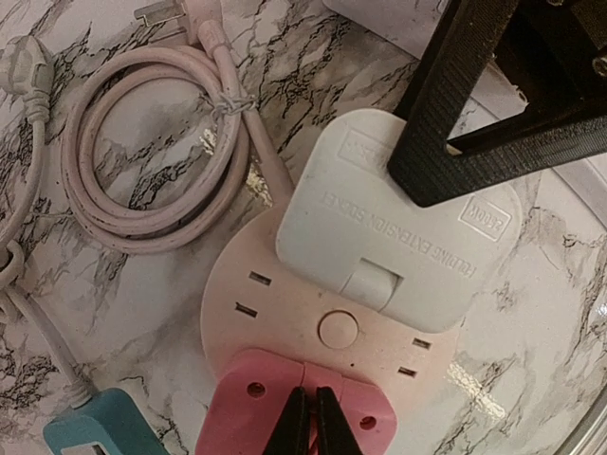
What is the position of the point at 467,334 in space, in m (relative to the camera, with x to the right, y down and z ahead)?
(0.080, 0.051, 0.144)

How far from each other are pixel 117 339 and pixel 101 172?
0.275 ft

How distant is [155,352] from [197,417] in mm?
40

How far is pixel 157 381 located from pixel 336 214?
124 mm

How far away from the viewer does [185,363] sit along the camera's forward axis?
136 mm

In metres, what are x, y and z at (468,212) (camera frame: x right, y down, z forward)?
(0.043, -0.006, 0.080)

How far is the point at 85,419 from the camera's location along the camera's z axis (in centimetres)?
10.3

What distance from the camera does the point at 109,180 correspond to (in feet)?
0.440

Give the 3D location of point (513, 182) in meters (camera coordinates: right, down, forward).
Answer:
(0.109, -0.028, 0.147)

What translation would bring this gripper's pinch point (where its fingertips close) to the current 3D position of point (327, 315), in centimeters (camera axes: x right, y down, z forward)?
(0.5, -2.6, 1.3)

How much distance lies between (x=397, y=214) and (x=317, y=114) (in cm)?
7.9

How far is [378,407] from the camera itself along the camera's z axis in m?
0.095

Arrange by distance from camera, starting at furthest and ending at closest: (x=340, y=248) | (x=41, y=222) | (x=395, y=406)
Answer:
(x=41, y=222) → (x=395, y=406) → (x=340, y=248)

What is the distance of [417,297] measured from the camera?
9.0 cm

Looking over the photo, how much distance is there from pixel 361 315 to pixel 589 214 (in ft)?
0.561

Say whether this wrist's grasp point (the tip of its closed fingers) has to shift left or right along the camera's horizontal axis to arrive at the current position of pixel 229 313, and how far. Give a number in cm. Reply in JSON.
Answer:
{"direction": "left", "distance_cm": 2.9}

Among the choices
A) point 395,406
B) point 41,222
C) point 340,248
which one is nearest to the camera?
point 340,248

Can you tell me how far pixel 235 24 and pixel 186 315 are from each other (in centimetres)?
14.7

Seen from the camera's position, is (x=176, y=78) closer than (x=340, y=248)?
No

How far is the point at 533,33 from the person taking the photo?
60mm

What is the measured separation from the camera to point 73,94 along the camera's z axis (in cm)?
13.2

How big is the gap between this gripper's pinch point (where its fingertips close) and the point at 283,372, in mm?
13

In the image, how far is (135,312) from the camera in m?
0.135

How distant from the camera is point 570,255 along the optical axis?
149mm

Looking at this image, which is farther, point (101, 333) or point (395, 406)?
point (101, 333)

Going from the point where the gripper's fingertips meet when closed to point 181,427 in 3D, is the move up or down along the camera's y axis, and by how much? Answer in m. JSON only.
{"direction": "down", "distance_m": 0.046}
